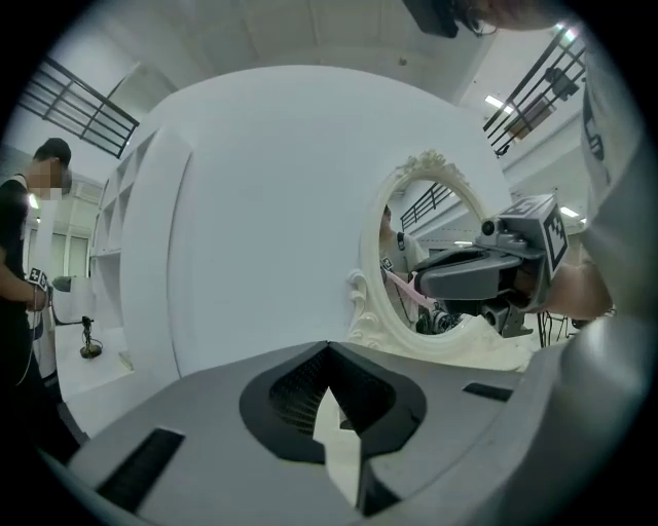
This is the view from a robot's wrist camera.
the spot at pixel (339, 145) camera range: 528 millimetres
distance from camera to the spot at pixel (273, 310): 512 millimetres
estimated 3D distance, the spot at pixel (321, 253) to the spot at pixel (339, 145): 438 millimetres
range to the spot at pixel (461, 182): 434 millimetres
the spot at pixel (418, 326) camera distance: 457 millimetres
the spot at pixel (323, 184) depth: 523 millimetres
the spot at pixel (321, 253) range from camera: 508 millimetres
